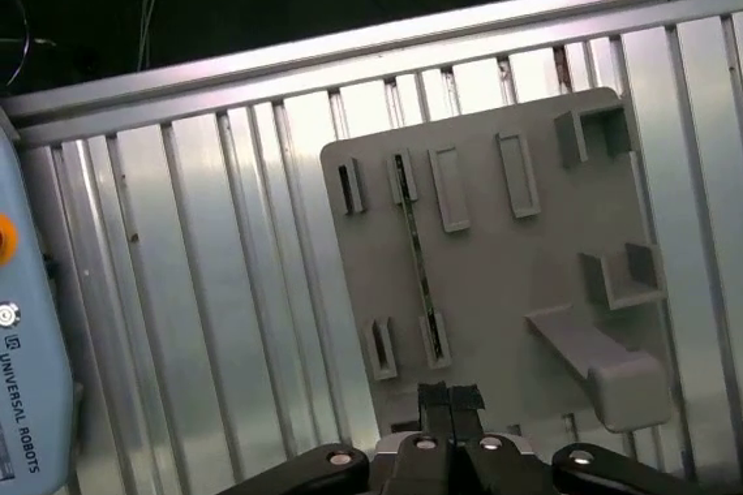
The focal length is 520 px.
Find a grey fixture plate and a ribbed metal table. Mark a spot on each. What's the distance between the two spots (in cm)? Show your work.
Grey fixture plate: pixel (523, 280), depth ≈ 35.3 cm
Ribbed metal table: pixel (236, 319), depth ≈ 36.2 cm
Difference in the image plane ≈ 20.2 cm
Depth difference = 36.2 − 35.3 = 0.9 cm
Distance = √(difference in the image plane² + depth difference²) = √(20.2² + 0.9²) = 20.2 cm
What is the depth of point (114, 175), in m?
0.361
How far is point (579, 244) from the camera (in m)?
0.352
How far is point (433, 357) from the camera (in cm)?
33.3
